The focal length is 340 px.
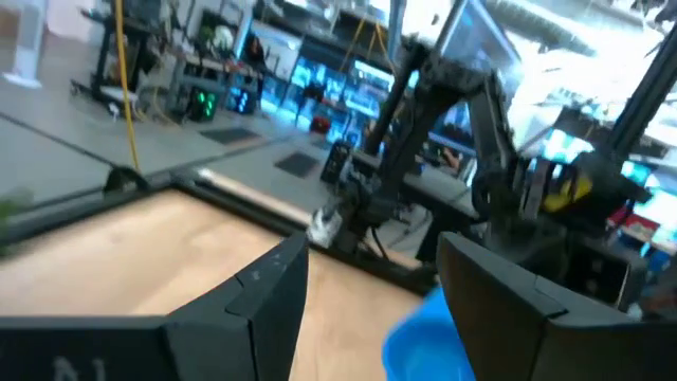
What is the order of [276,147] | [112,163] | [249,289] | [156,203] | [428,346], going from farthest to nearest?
[276,147]
[112,163]
[156,203]
[428,346]
[249,289]

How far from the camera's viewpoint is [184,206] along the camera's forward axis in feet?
2.098

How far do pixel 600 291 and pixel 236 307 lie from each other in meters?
0.324

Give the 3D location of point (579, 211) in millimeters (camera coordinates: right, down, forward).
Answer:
(211, 15, 302)

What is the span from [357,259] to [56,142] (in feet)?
9.675

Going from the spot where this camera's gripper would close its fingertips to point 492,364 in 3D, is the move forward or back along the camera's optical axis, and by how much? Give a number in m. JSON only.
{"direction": "back", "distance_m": 0.033}

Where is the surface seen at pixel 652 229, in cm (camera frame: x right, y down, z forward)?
(382.9, 43.2, 417.5)

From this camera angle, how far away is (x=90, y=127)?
3078 millimetres

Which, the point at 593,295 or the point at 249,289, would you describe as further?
the point at 593,295

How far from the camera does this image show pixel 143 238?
1.644 feet

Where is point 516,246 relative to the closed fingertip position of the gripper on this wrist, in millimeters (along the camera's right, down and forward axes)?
(141, 26, 184)

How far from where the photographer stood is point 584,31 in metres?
3.984

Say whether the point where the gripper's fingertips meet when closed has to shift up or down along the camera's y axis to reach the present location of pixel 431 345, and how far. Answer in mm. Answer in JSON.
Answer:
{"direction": "down", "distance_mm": 69}

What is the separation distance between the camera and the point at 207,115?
486.3 centimetres

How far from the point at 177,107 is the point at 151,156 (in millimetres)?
1676

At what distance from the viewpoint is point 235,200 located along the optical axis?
0.715 meters

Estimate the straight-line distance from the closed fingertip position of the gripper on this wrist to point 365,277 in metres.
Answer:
0.571

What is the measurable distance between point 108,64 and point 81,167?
2185mm

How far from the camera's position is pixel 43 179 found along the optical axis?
6.791 ft

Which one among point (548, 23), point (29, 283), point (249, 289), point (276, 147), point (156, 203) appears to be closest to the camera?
point (249, 289)

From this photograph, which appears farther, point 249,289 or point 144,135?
point 144,135

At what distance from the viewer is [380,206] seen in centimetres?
65.7

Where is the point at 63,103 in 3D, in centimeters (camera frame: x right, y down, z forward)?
(-277.1, -90.8, 338.5)

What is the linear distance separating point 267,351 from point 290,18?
5880mm

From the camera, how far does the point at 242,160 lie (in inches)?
155.92

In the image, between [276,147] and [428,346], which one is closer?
[428,346]

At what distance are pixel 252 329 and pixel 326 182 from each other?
14.455 ft
